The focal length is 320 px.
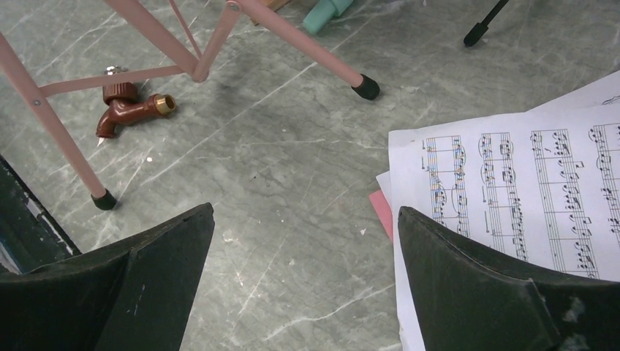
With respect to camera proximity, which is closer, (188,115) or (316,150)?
(316,150)

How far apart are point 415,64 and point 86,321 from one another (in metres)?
0.33

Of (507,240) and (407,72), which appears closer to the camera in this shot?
(507,240)

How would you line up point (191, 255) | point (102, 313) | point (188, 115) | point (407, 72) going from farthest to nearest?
point (188, 115) > point (407, 72) > point (191, 255) > point (102, 313)

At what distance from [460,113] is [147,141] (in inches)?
13.95

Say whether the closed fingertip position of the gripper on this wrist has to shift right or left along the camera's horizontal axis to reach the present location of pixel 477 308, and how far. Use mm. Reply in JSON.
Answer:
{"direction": "right", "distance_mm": 45}

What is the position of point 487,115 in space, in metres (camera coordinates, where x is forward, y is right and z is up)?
(0.289, 0.157, 0.054)

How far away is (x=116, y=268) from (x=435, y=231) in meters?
0.10

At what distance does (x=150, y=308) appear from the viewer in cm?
9.4

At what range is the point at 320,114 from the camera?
33.4cm

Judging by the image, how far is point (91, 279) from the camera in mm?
70

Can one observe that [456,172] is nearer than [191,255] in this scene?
No

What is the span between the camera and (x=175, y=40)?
29.9cm

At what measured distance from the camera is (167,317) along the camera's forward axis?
0.343 feet

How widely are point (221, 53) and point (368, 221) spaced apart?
0.893ft

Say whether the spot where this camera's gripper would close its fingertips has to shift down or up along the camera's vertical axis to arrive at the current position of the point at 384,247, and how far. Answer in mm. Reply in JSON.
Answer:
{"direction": "down", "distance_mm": 47}

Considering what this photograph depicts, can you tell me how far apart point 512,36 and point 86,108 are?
52.2 centimetres

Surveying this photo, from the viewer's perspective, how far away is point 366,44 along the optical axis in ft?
1.12

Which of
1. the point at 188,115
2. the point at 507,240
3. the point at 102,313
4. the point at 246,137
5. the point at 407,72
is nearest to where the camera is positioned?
the point at 102,313

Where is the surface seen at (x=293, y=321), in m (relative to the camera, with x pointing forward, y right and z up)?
(0.287, -0.020, -0.134)

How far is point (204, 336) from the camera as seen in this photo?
0.30 metres

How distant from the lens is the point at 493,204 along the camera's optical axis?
0.27 m

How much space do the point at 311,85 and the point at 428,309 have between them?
280mm

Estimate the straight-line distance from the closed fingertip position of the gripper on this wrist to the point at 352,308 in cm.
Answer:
16.6

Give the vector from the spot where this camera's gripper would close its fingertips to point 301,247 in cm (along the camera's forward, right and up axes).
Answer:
(15.3, -0.8, -5.1)

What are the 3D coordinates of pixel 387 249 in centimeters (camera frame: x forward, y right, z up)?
(28.1, 6.4, -6.7)

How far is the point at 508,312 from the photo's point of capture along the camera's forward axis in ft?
0.21
